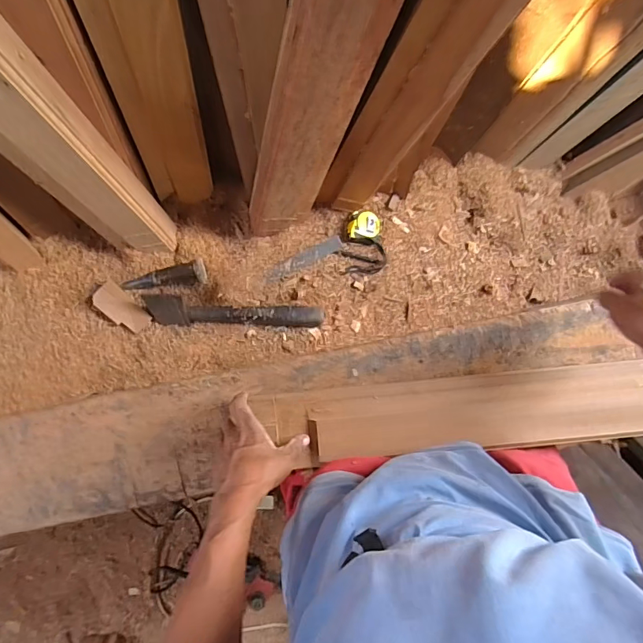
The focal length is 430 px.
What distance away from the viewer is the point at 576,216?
3.494ft

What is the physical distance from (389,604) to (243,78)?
1.972 ft

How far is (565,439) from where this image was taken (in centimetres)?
61.0

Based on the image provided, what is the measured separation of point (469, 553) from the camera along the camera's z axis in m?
0.288

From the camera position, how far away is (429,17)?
46.3 cm

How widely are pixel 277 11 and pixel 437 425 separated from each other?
1.818 ft

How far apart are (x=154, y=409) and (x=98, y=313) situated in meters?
0.280

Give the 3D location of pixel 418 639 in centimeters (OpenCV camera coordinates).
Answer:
(5.4, 17.7, 23.9)

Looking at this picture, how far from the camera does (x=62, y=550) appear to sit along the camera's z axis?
125.6cm

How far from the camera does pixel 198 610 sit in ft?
1.288

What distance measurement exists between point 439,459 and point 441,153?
25.52 inches

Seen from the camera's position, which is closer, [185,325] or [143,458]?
[143,458]

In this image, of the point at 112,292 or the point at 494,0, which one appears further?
the point at 112,292

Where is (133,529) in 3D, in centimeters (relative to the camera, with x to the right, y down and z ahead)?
(-55.5, 61.3, 126.8)

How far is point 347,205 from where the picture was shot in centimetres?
85.8

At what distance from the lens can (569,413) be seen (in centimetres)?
60.9

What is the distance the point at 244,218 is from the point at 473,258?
51.2cm

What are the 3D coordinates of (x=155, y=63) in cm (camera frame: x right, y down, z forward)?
(-20.4, -31.6, 52.8)

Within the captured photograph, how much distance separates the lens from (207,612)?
394mm

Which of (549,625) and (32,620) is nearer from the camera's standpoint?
(549,625)

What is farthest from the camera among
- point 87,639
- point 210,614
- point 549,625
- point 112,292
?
point 87,639

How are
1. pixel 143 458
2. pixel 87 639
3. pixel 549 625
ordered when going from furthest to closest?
pixel 87 639 → pixel 143 458 → pixel 549 625

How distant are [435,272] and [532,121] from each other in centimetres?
33.3
